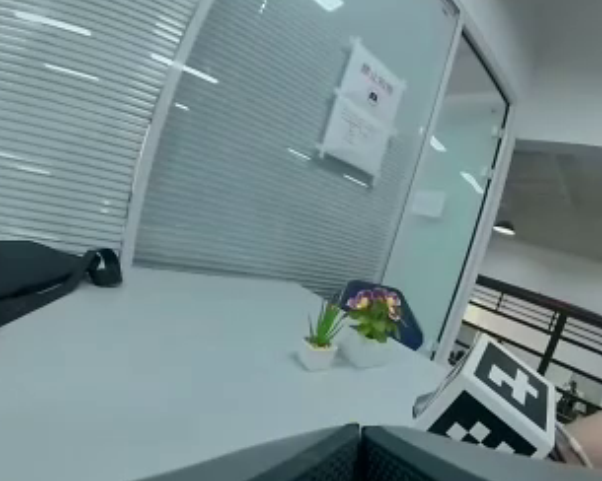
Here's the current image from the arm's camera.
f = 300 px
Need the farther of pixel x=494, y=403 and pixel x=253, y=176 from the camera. It would be pixel x=253, y=176.
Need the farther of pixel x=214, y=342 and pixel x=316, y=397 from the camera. It would be pixel x=214, y=342.
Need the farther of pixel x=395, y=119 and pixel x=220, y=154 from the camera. It would be pixel x=395, y=119.
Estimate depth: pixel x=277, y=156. Estimated at 99.4 centimetres.
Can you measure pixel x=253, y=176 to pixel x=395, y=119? roughly 69.4 centimetres
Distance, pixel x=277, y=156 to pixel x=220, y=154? The distance is about 19.0 centimetres.
